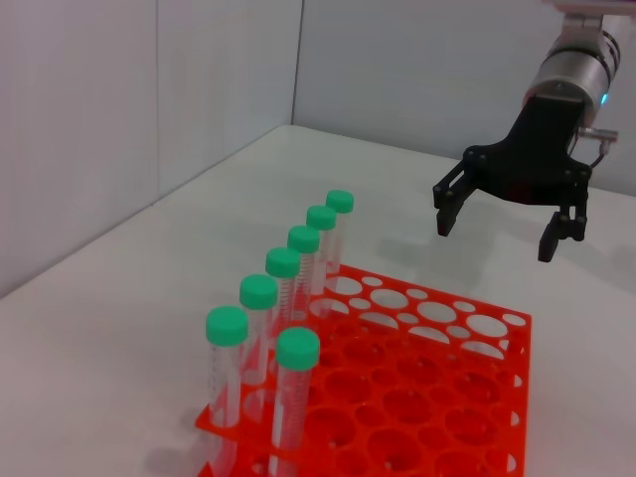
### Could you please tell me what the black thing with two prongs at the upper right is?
It is a robot gripper on the end of a robot arm.

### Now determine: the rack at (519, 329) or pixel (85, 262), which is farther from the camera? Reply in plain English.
Pixel (85, 262) is the farther one.

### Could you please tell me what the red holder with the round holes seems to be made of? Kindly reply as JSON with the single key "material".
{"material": "plastic"}

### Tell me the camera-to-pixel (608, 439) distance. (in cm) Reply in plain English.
Depth: 42.7 cm.

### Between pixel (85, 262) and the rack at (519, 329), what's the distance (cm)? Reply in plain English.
Roughly 37.3 cm in a straight line.

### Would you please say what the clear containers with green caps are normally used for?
They are normally used for holding liquids or samples in a laboratory.

